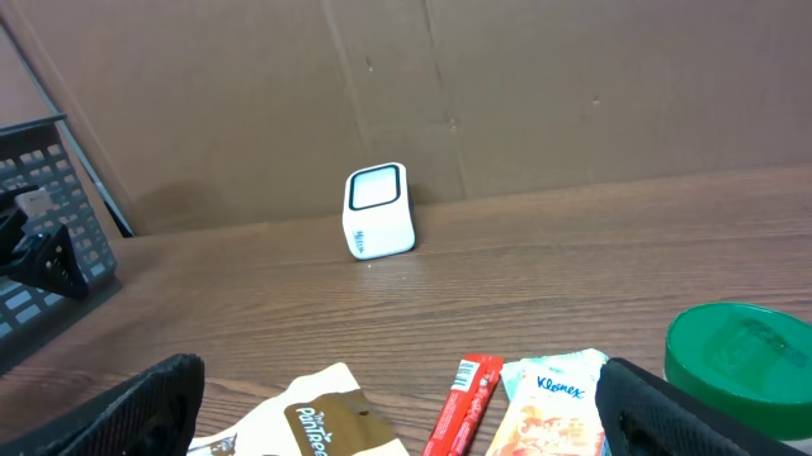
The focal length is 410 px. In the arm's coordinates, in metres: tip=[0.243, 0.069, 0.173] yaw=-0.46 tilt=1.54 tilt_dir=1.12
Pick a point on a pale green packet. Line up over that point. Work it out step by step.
Pale green packet: pixel (585, 361)
Spot straight below the gripper: below the image
Gap right in the image: about 0.083 m
Gap up in the image: about 0.128 m
Image right, in the arm's axes = (cos(yaw), sin(yaw)) = (cos(-0.46), sin(-0.46)) = (0.896, -0.444)
Image up, in the arm's axes = (-sin(yaw), cos(yaw)) = (0.444, 0.896)
Move = gap right * image right + gap up * image up = 0.083 * (0.896, -0.444) + 0.128 * (0.444, 0.896) = (0.131, 0.078) m
Goal = tip + move = (0.243, 0.069) + (0.131, 0.078) = (0.374, 0.147) m
Distance to move = sqrt(0.131^2 + 0.078^2) = 0.152 m
Lined up before the move (within 0.02 m)? 0.152 >= 0.02, so no
